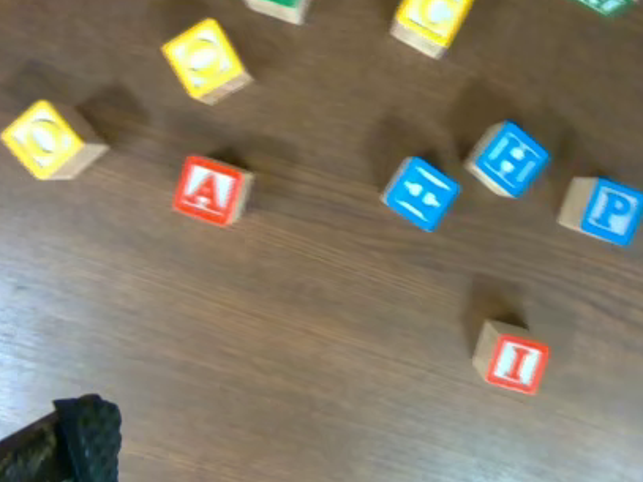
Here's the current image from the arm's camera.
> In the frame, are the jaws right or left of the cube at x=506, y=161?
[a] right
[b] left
[b]
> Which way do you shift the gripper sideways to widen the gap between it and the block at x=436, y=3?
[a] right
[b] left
[b]
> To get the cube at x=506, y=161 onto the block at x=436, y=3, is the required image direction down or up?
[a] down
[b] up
[b]
